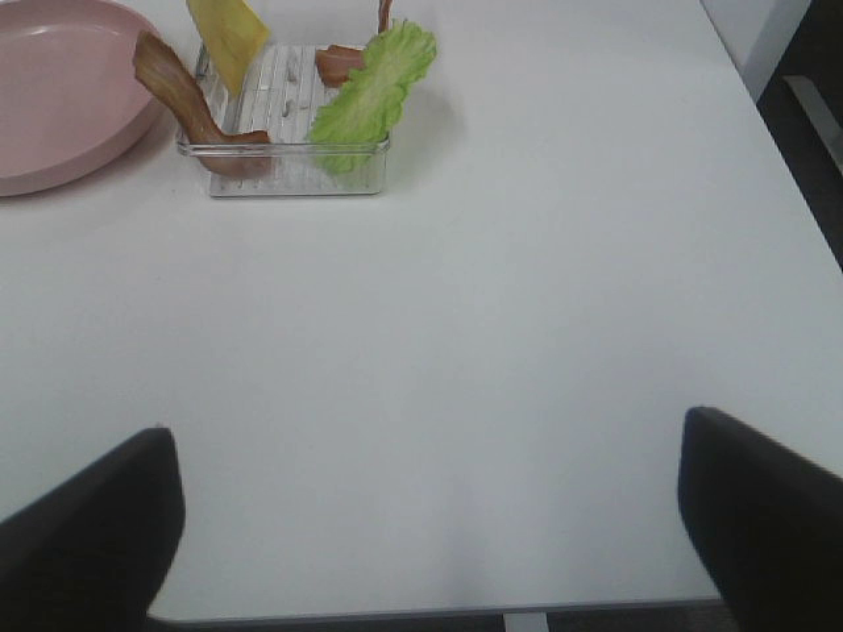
need to line the fingers up with the lettuce at 374,86, which way, left or right?
Left

How far is the lettuce at 374,86 beyond where the jaws currently end, along the gripper axis?
Roughly 14.1 inches

In the image seen by the wrist camera, must the arm shift upward or downward to aim at the lettuce at 374,86?
Up

